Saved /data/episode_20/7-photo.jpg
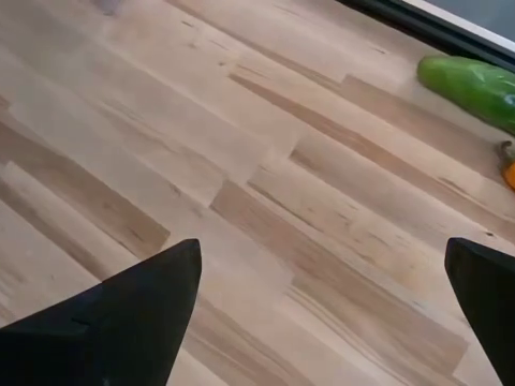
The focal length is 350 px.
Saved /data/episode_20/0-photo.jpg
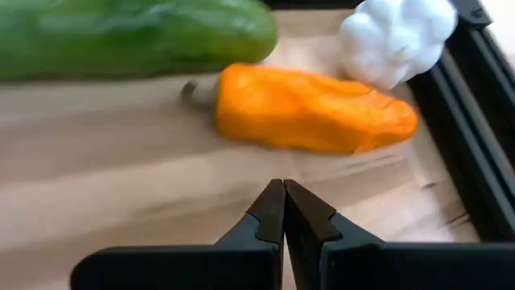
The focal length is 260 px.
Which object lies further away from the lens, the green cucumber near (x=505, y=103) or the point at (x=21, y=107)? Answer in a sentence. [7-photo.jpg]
Of the green cucumber near (x=505, y=103) and the point at (x=21, y=107), the camera is farther from the point at (x=21, y=107).
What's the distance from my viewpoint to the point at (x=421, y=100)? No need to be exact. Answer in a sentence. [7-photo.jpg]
The photo places the point at (x=421, y=100) at a depth of 0.34 m.
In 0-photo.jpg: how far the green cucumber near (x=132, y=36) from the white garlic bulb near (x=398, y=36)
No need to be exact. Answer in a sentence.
The Euclidean distance from the green cucumber near (x=132, y=36) to the white garlic bulb near (x=398, y=36) measures 0.14 m.
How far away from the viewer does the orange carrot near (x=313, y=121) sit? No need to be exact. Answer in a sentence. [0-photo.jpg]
Along the camera's viewing axis, the orange carrot near (x=313, y=121) is 0.13 m out.
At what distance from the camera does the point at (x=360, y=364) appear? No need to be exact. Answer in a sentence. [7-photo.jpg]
Looking through the camera, the point at (x=360, y=364) is about 0.32 m away.
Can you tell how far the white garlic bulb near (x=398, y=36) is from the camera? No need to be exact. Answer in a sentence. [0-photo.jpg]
The white garlic bulb near (x=398, y=36) is at a depth of 0.14 m.
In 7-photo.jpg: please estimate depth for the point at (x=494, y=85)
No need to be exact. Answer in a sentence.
The point at (x=494, y=85) is at a depth of 0.29 m.
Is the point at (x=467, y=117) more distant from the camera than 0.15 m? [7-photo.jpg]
yes
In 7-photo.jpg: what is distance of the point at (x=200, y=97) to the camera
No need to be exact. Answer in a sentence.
Seen from the camera, the point at (x=200, y=97) lies at a depth of 0.41 m.
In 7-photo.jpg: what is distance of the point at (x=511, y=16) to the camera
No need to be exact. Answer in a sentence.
The estimated depth of the point at (x=511, y=16) from the camera is 1.15 m.
